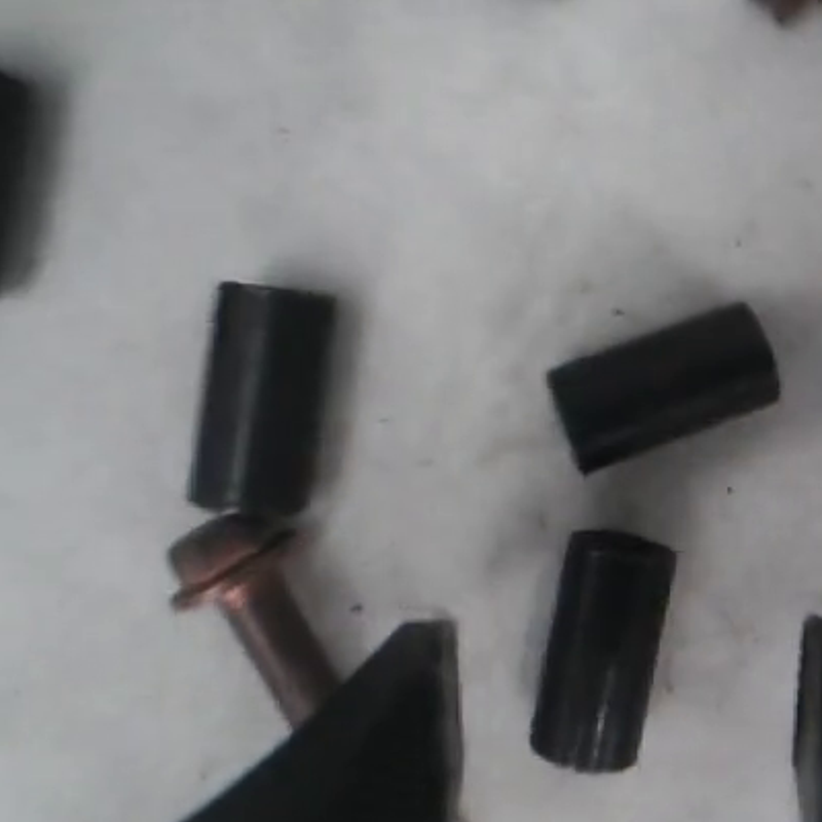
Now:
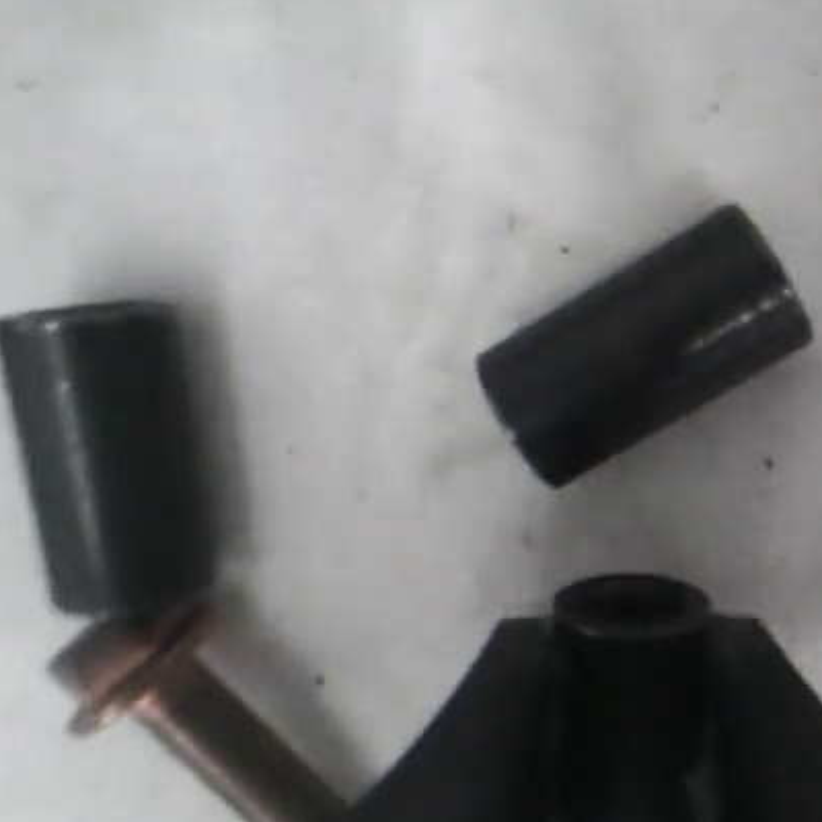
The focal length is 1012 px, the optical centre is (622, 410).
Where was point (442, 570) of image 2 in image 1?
[478, 532]
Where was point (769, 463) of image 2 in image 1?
[729, 490]
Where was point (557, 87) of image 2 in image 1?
[634, 202]
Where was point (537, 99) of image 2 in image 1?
[619, 208]
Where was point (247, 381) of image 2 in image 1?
[367, 364]
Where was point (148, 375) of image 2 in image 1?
[319, 341]
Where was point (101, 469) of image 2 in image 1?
[273, 401]
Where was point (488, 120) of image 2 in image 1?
[582, 215]
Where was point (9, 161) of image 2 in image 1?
[234, 175]
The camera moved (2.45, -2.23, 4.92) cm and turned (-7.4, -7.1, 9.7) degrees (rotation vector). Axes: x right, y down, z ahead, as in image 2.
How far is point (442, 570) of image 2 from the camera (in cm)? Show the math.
Match in image 1: (478, 532)
Lens distortion: small
With the camera's turn undone = (478, 532) rotated by (7.4, 7.1, -9.7) degrees = (616, 412)
Shift in x = 616 − 442 = 174 px
Pixels from centre = 616 − 622 = -6 px
Depth = (focal length × move right − pixels from centre × move ahead) ÷ shift = (1012 × 2.45 − (-6) × 4.92) ÷ 174 = (2479.4 − (-29.52)) ÷ 174 = 2508.92 ÷ 174 = 14.4 cm
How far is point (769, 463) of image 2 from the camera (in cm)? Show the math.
Match in image 1: (729, 490)
Lens distortion: small
With the camera's turn undone = (729, 490) rotated by (7.4, 7.1, -9.7) degrees = (859, 329)
Shift in y = 329 − 463 = -134 px
Pixels from centre = 329 − 410 = -81 px
Depth = (focal length × move down − pixels from centre × move ahead) ÷ shift = (1012 × (-2.23) − (-81) × 4.92) ÷ (-134) = (-2256.76 − (-398.52)) ÷ (-134) = -1858.24 ÷ (-134) = 13.9 cm
